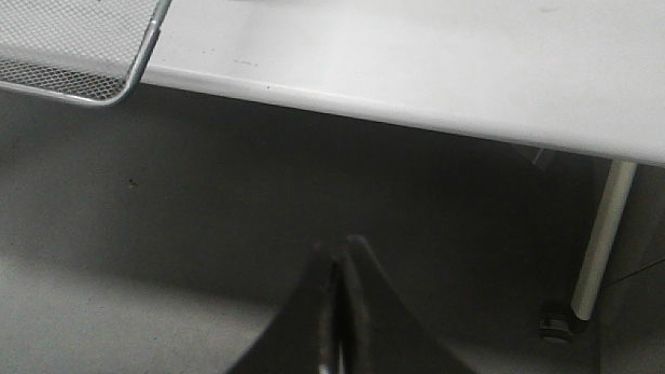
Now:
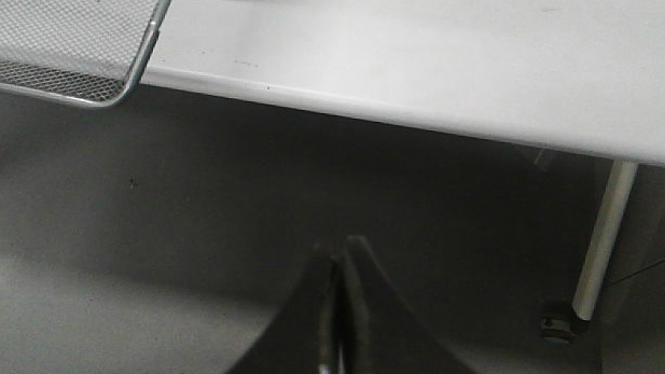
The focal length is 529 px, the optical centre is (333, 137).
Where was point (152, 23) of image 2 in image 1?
[153, 22]
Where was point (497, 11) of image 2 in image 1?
[497, 11]
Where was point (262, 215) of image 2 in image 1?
[261, 215]
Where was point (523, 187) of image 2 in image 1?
[522, 187]
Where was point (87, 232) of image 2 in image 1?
[86, 231]
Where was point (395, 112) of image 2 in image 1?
[395, 112]
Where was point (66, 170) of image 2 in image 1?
[65, 170]
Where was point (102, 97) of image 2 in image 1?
[103, 96]
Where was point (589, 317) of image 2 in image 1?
[587, 317]
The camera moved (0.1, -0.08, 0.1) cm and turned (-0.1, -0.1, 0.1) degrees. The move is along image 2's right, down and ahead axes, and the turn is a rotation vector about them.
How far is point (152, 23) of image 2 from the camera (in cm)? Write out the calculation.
Match in image 1: (153, 22)
Lens distortion: small
Corrected for the turn = (153, 22) rotated by (0.1, 0.1, -0.1) degrees = (154, 21)
Parallax in x = 154 − 152 = 2 px, too small to triangulate
Depth ≈ 29.9 cm
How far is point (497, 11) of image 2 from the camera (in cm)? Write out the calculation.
Match in image 1: (497, 11)
Lens distortion: small
Corrected for the turn = (497, 11) rotated by (0.1, 0.1, -0.1) degrees = (498, 10)
Parallax in x = 498 − 497 = 1 px, too small to triangulate
Depth ≈ 46.1 cm
